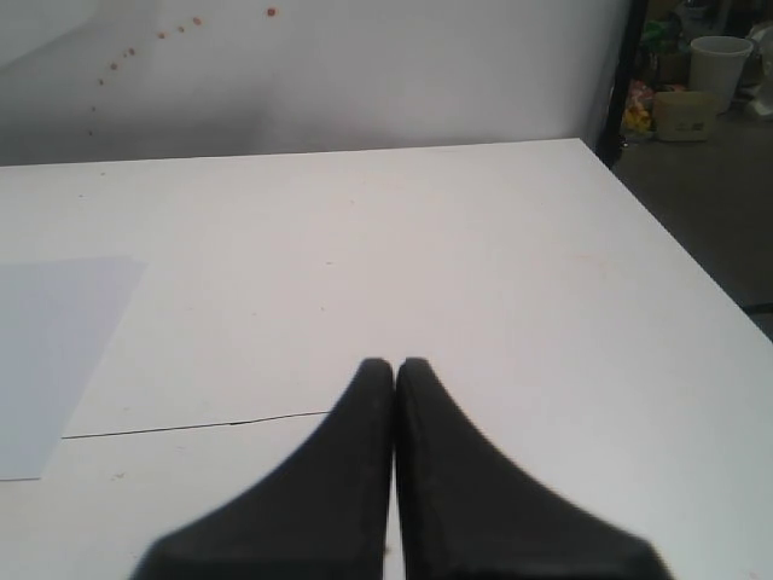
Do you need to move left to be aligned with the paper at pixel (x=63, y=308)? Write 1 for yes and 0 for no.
1
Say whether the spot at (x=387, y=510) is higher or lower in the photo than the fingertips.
In the photo, the spot at (x=387, y=510) appears lower than the fingertips.
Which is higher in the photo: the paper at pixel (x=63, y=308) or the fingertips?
The paper at pixel (x=63, y=308) is higher in the photo.
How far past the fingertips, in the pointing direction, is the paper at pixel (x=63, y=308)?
About 305mm, forward only.
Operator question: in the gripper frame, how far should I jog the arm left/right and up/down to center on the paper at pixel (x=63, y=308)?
The gripper should go 235mm to the left and 110mm down.
